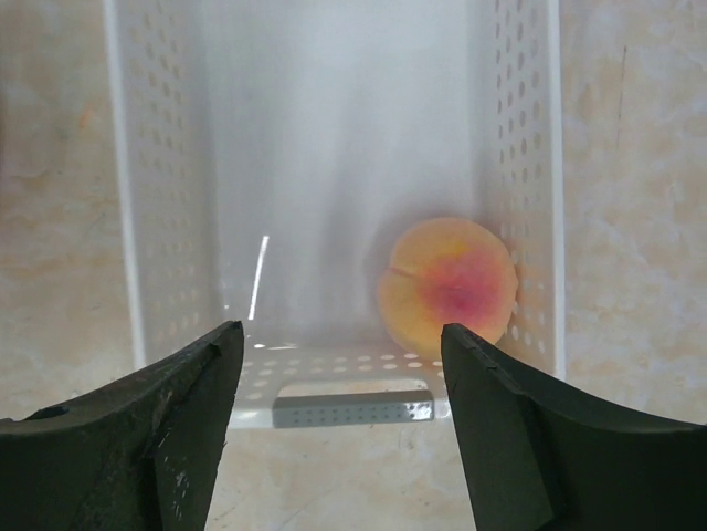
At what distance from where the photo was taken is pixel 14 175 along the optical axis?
0.282 meters

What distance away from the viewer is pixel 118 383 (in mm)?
90

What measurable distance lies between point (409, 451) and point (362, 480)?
0.038 metres

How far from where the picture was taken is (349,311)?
0.288m

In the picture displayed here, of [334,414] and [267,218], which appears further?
[267,218]

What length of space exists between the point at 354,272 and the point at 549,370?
0.427 ft

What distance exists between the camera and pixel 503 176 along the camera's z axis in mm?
262

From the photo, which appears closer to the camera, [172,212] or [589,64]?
[172,212]

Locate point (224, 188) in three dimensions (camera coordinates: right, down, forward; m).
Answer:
(-0.084, -0.052, 0.281)

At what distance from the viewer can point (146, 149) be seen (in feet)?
0.698

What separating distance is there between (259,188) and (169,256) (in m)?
0.079

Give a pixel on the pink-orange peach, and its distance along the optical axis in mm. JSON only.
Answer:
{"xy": [447, 284], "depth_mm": 219}

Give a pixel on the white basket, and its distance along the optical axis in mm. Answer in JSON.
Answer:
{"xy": [166, 166], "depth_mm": 229}

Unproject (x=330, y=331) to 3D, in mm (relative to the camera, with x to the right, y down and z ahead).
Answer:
(-15, 42, 290)

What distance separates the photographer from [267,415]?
0.210 meters

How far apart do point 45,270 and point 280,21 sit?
0.739 feet

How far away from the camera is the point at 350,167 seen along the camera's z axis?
28.0cm

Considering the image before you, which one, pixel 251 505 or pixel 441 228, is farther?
pixel 251 505

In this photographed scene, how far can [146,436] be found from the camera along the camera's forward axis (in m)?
0.078
